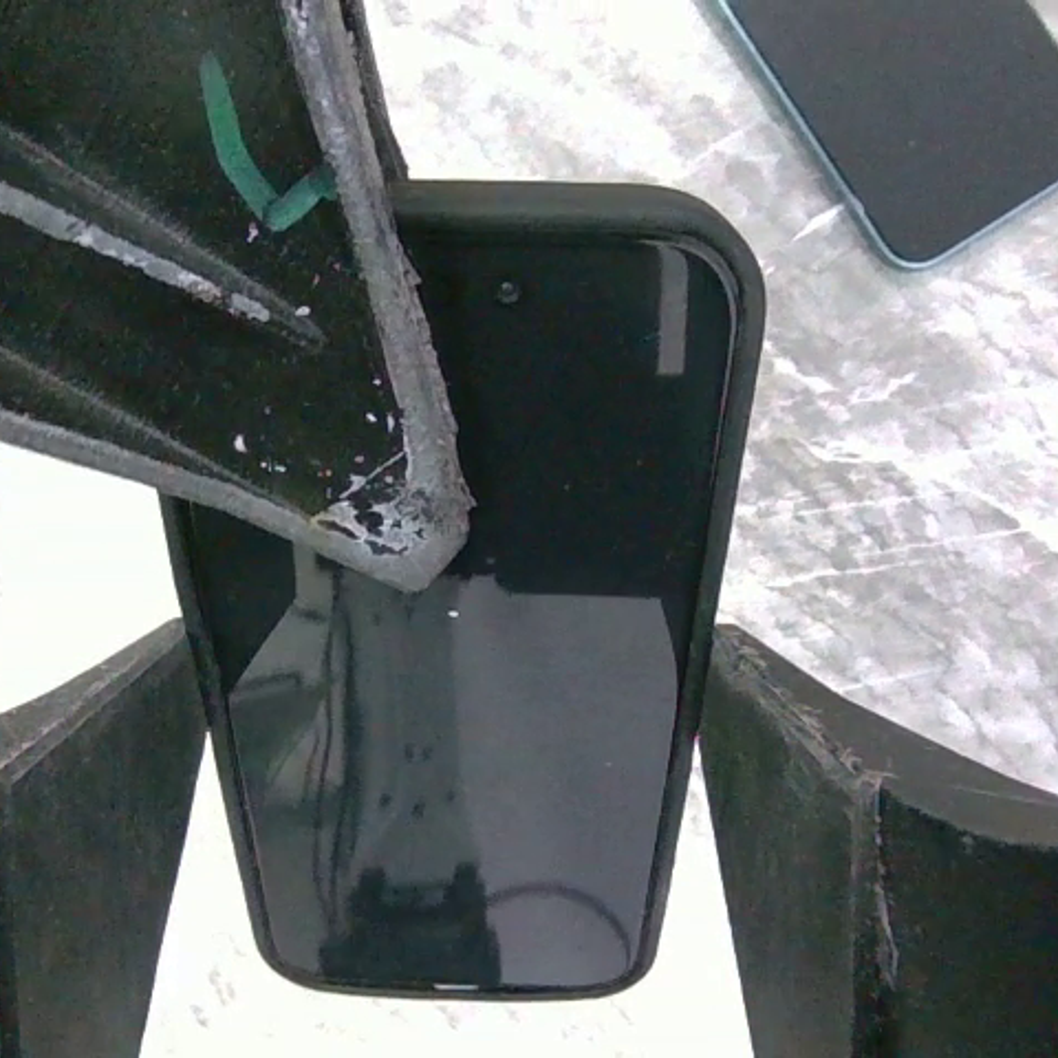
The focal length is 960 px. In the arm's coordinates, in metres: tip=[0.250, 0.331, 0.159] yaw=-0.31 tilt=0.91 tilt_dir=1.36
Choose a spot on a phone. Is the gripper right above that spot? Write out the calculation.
Phone: pixel (455, 726)
Spot straight below the gripper: (458, 644)
Error right in the image ≈ 0.001 m
Error up in the image ≈ -0.012 m
Image right, in the arm's axes = (cos(yaw), sin(yaw)) = (cos(-0.31), sin(-0.31)) = (0.952, -0.305)
Image up, in the arm's axes = (-sin(yaw), cos(yaw)) = (0.305, 0.952)
Move = error right * image right + error up * image up = 0.001 * (0.952, -0.305) + (-0.012) * (0.305, 0.952) = (-0.003, -0.012) m
New position = tip + move = (0.250, 0.331) + (-0.003, -0.012) = (0.247, 0.319) m
Distance to move = sqrt((-0.003)^2 + (-0.012)^2) = 0.012 m
Lined up (within 0.02 m)? 0.012 < 0.02, so yes
